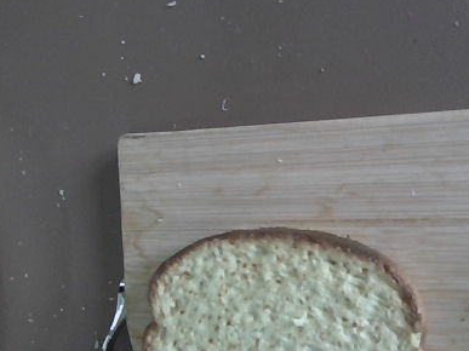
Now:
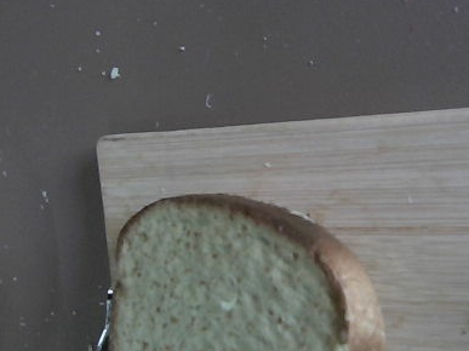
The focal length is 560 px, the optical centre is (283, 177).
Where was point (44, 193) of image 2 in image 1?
[61, 191]
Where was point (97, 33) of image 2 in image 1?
[122, 42]
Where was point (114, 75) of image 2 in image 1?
[136, 80]
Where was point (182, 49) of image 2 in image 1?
[202, 56]
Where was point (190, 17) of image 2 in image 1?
[211, 28]
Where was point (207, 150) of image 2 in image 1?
[224, 147]
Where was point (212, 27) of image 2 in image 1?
[231, 37]
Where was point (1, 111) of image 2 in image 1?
[25, 113]
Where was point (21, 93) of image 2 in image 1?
[45, 96]
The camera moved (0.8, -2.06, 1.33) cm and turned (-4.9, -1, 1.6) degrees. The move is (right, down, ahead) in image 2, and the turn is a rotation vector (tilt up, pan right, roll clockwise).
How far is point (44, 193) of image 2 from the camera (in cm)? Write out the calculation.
Match in image 1: (61, 191)
Lens distortion: small
With the camera's turn undone = (61, 191) rotated by (4.9, 1, -1.6) degrees = (72, 149)
Shift in y = 149 - 193 = -44 px
Pixels from centre = 149 - 177 = -28 px
Depth = (focal length × move down - pixels from centre × move ahead) / shift = (560 × (-2.06) - (-28) × 1.33) / (-44) = (-1153.6 - (-37.24)) / (-44) = -1116.36 / (-44) = 25.4 cm
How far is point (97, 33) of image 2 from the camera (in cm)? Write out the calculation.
Match in image 1: (122, 42)
Lens distortion: small
With the camera's turn undone = (122, 42) rotated by (4.9, 1, -1.6) degrees = (124, -4)
Shift in y = -4 - 33 = -37 px
Pixels from centre = -4 - 177 = -181 px
Depth = (focal length × move down - pixels from centre × move ahead) / shift = (560 × (-2.06) - (-181) × 1.33) / (-37) = (-1153.6 - (-240.73)) / (-37) = -912.87 / (-37) = 24.7 cm
